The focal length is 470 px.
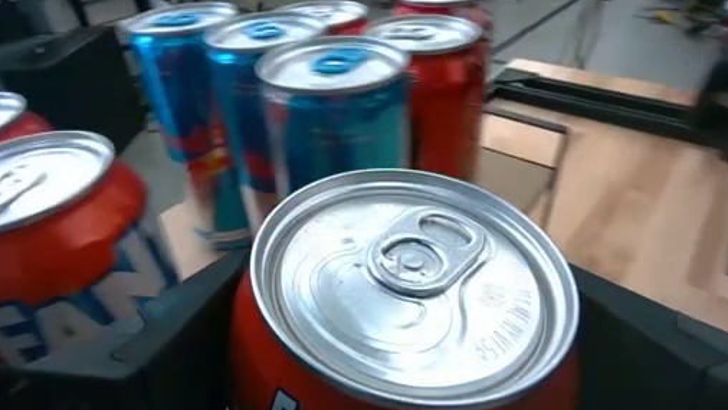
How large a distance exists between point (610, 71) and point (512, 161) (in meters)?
3.087

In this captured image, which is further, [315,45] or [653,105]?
[653,105]

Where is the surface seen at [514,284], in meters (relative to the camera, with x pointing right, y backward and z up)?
(0.026, -0.081, -0.014)

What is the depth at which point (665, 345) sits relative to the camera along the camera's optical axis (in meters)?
0.067

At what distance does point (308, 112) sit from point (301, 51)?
4.1cm

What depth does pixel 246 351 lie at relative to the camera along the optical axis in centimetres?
7.6

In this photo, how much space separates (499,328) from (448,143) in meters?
0.158

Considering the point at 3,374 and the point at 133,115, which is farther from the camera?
the point at 133,115

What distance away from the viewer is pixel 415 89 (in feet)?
0.672

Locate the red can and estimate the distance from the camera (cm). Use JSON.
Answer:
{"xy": [409, 317], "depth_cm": 7.3}

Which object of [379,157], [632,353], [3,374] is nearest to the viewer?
[3,374]

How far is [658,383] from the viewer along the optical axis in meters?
0.068

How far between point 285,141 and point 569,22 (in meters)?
4.048

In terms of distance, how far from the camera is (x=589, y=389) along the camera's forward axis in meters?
0.083

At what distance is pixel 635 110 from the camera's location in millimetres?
689

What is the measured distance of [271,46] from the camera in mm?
180

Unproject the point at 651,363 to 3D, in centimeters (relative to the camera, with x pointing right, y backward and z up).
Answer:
(4.2, -6.9, -2.3)

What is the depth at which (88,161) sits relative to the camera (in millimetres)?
143
